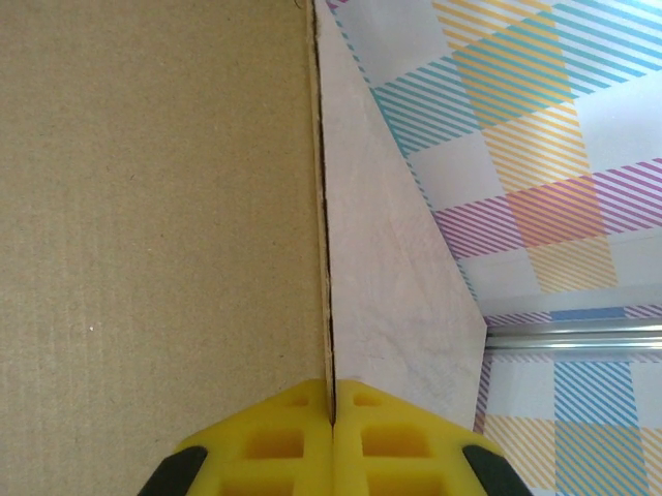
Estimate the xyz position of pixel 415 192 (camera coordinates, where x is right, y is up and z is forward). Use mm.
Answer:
(101, 65, 463)

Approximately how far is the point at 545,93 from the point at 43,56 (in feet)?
1.317

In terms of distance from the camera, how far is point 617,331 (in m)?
0.541

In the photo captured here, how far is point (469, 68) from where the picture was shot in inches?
15.61

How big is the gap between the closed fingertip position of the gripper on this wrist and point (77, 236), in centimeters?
14.8

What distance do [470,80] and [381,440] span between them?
1.348 feet

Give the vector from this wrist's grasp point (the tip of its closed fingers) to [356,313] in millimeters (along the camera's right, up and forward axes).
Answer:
(23, -17, 239)

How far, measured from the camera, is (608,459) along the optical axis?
0.465 metres

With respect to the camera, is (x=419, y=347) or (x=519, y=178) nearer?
(x=419, y=347)

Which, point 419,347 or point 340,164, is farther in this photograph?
point 419,347

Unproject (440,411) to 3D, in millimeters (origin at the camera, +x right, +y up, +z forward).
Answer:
(120, -171, 427)

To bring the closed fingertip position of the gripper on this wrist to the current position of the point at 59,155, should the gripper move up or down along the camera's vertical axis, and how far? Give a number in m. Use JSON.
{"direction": "up", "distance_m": 0.077}

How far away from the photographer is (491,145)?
17.37 inches

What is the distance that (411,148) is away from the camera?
476 mm

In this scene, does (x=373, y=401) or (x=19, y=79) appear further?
(x=19, y=79)

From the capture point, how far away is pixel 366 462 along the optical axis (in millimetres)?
60

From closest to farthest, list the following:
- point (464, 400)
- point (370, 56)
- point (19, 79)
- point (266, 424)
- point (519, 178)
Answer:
point (266, 424) → point (19, 79) → point (370, 56) → point (519, 178) → point (464, 400)

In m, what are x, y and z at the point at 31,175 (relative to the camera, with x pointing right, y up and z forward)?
(-0.128, 0.032, 0.175)

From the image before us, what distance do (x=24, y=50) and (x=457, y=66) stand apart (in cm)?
35.6

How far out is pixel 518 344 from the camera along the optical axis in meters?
0.606

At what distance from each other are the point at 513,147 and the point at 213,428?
448 mm

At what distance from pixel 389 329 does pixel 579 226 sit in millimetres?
278

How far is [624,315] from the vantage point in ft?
1.769

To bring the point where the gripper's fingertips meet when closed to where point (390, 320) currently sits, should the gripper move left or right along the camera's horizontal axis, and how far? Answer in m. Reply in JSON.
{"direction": "right", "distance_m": 0.058}

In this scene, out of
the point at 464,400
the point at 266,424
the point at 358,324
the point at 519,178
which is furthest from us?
the point at 464,400

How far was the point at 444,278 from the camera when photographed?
492 mm

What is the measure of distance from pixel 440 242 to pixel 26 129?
0.426m
